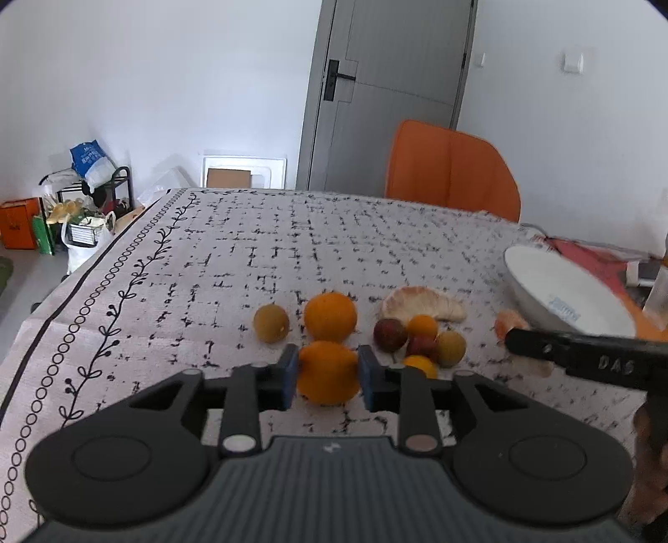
Question: In this picture, how far from the camera is the spot at <272, 471>?
Answer: About 51 mm

Question: Which is at less depth: the spot at <78, 340> or the spot at <165, 187>?
Answer: The spot at <78, 340>

Question: Estimate the true distance between the spot at <78, 340> and the spot at <165, 187>.
Answer: About 1434 mm

Question: Tell me how far into the scene the spot at <295, 165> sits, measured from the camera.
Answer: About 1615 mm

Question: Tell me how far into the scene the spot at <201, 116> sits, measured from the camera.
Answer: About 1380 mm

Question: For this image, determine the depth of the spot at <472, 237>.
Answer: About 441 mm

Question: Please report the distance between the lens and the spot at <461, 212>.
Answer: About 555 mm

